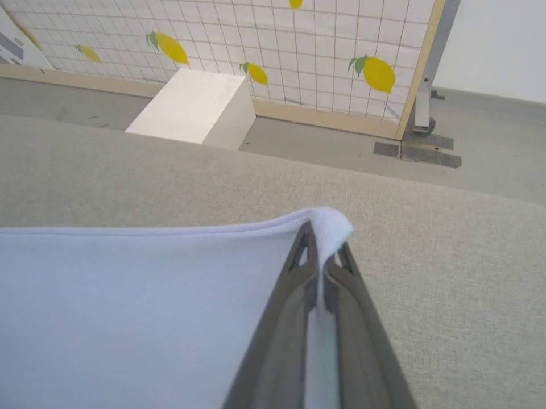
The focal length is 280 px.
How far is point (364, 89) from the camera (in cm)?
73.4
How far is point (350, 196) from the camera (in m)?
0.325
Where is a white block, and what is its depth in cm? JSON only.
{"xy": [190, 107], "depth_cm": 74.6}
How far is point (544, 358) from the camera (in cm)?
22.5
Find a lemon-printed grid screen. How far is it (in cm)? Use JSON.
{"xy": [315, 46], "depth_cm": 67.3}
